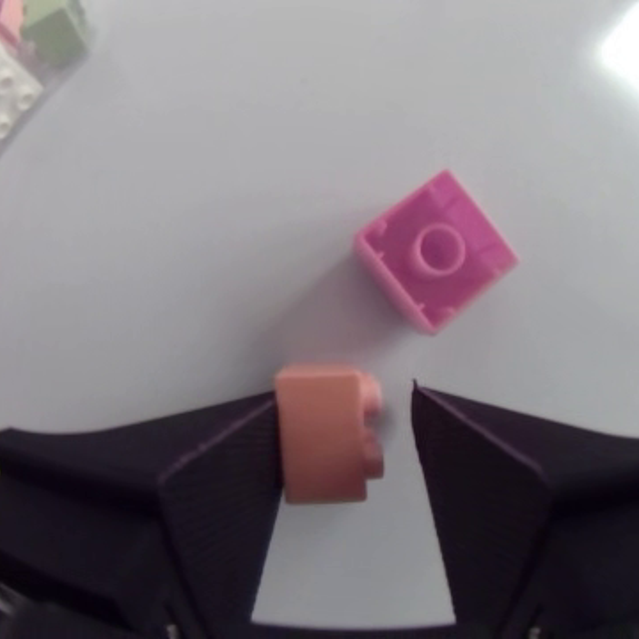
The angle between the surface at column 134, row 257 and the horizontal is 0°.
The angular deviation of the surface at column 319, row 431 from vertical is 89°.
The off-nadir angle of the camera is 3°.
